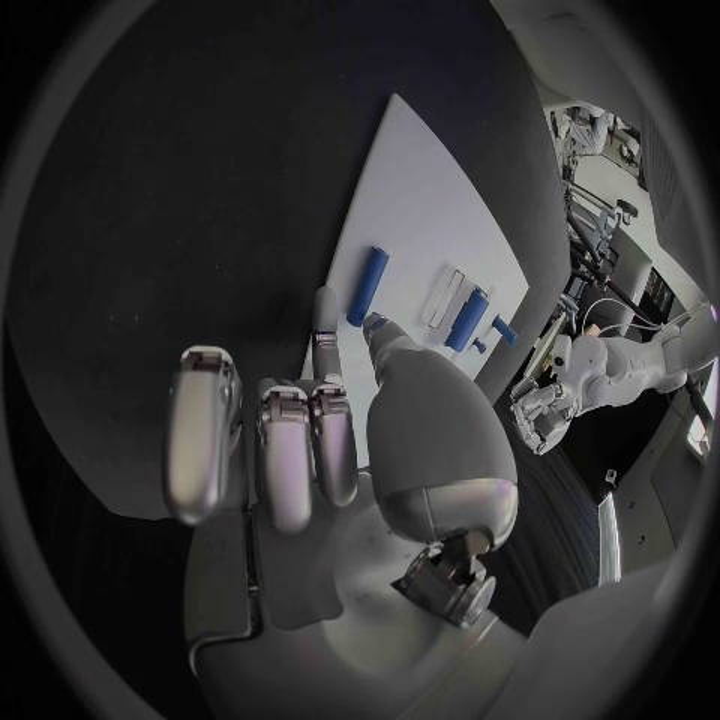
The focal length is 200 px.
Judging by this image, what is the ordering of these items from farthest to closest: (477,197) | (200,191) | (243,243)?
(477,197) > (243,243) > (200,191)

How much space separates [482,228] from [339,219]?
0.159 m

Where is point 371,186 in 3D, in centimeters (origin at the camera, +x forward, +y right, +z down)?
(11.3, 1.0, -9.1)

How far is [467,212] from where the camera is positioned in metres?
0.154

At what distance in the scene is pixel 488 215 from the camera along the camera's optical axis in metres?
0.166

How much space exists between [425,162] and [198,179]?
0.148m

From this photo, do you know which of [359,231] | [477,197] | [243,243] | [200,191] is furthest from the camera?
[477,197]

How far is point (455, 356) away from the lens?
0.278m

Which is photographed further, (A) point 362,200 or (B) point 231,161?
(A) point 362,200

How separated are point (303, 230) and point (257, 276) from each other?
39 millimetres

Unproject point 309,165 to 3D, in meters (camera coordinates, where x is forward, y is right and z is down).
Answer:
(0.096, -0.027, -0.092)

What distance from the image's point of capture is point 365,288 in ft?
0.459

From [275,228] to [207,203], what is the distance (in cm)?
4.4

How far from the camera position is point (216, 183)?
0.259ft

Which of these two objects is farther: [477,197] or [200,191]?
[477,197]

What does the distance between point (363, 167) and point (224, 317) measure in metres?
0.125

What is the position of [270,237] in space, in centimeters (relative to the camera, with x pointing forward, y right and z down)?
(11.1, -5.4, -6.2)

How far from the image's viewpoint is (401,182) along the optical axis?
0.389 ft

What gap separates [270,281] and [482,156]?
0.206 m

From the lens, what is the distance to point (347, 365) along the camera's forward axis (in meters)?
0.194

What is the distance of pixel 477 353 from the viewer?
31.3 cm

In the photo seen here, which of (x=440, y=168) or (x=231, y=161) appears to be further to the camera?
(x=440, y=168)

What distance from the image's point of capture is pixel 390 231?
13.8 centimetres
